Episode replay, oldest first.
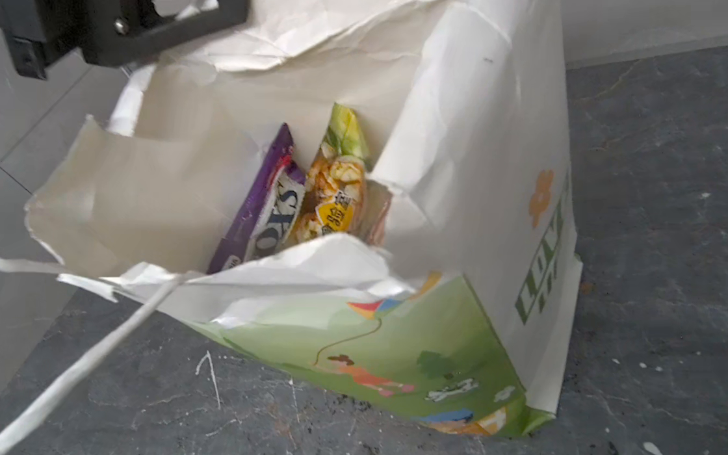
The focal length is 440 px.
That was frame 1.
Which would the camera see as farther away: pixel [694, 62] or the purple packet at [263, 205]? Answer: pixel [694, 62]
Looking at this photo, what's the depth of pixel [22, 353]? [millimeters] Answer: approximately 627 millimeters
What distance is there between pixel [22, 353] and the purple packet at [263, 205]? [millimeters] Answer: approximately 629 millimeters
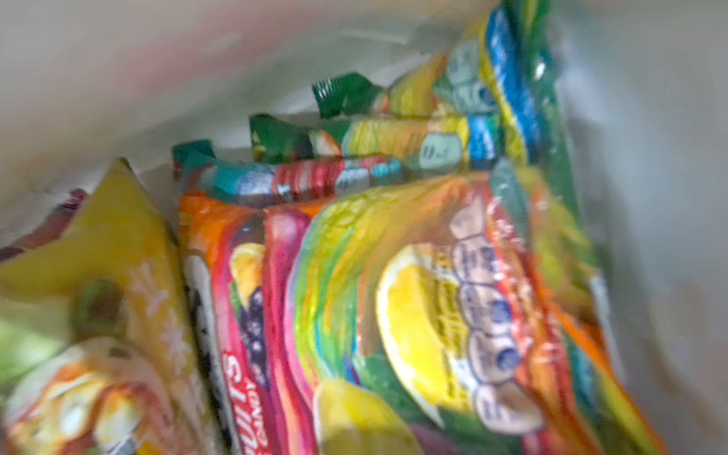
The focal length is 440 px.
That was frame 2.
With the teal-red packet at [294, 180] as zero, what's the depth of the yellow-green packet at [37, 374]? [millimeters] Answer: approximately -41 millimeters
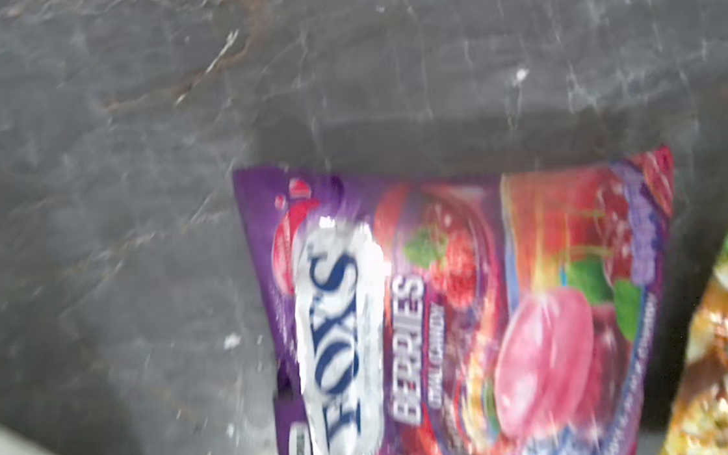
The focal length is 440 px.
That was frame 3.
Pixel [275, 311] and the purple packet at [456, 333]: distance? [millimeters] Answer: approximately 65 millimeters
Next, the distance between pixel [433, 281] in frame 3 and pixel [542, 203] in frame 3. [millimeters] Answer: approximately 44 millimeters
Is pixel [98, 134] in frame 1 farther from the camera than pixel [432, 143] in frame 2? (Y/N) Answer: Y
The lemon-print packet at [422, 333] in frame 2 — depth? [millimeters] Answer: approximately 77 millimeters
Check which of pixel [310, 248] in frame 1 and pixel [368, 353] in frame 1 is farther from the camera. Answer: pixel [368, 353] in frame 1
